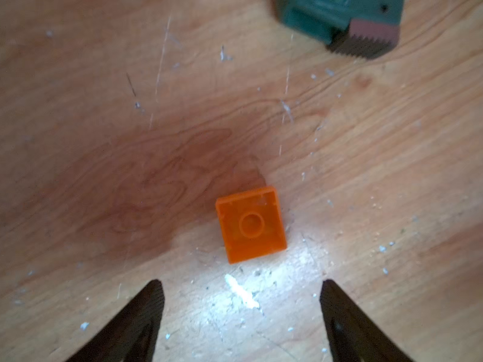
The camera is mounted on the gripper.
Input: Distance from the jaw tips to the small orange square lego brick located at (x=251, y=224) along the approach axis?
Output: 0.021 meters
Input: My fingers vs the small orange square lego brick located at (x=251, y=224): how far apart, left to right?
Output: right by 0.006 meters
Input: Measure how far the small orange square lego brick located at (x=251, y=224) sits above or below the gripper's centerline in the wrist view.
Output: up by 0.019 meters
